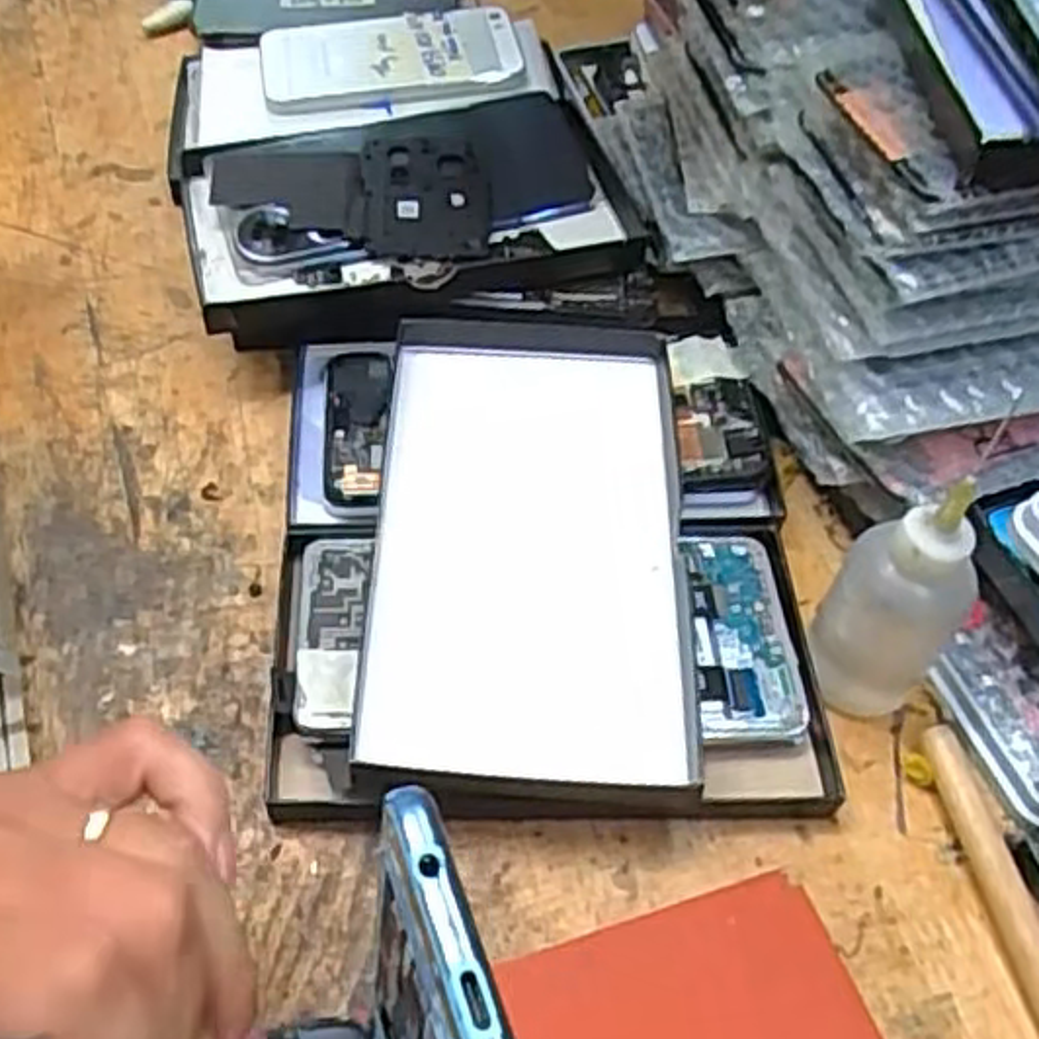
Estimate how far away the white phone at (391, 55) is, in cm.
55.0
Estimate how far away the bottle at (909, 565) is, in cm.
32.7
